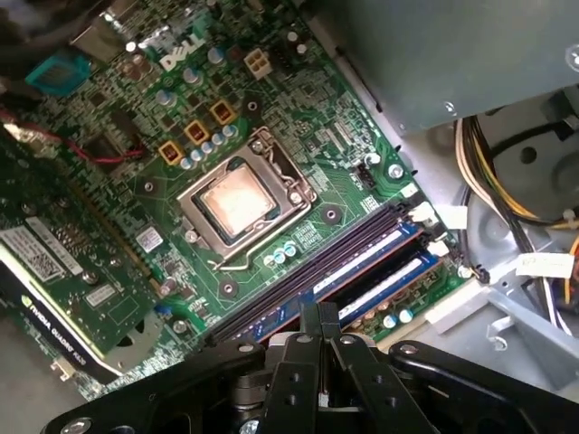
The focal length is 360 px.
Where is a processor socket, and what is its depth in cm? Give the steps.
Location: (256, 192)
Edge pixels: (199, 242), (294, 163)
Apparent size = sqrt((294 - 199)**2 + (242 - 163)**2) = 124 px
True size ~ 7.1 cm
Depth = focal length * true size / apparent size = 360 * 7.1 / 124 = 20.6 cm
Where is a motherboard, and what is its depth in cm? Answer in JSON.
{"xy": [212, 187], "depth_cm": 20.1}
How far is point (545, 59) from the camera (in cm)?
7.9
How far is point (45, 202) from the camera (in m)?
0.172
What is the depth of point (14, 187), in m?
0.161
